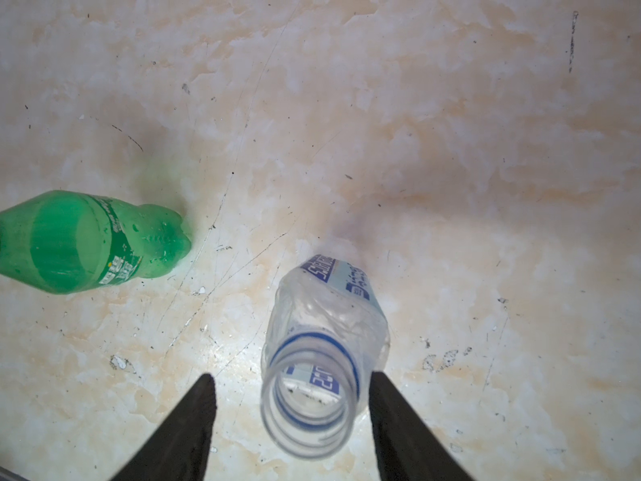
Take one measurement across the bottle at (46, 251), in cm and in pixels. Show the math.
Physical size ≈ 5.4 cm
Edges: (46, 193), (46, 291)
Size in the image = 291 − 193 = 98 px
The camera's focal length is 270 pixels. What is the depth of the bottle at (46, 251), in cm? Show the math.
Distance = focal length × physical size ÷ size in the image = 270 × 5.4 ÷ 98 = 14.9 cm
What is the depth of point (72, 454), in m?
0.293
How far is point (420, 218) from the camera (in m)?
0.223
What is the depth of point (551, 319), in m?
0.203
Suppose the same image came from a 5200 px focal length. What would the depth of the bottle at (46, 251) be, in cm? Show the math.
Distance = focal length × physical size ÷ size in the image = 5200 × 5.4 ÷ 98 = 286.5 cm
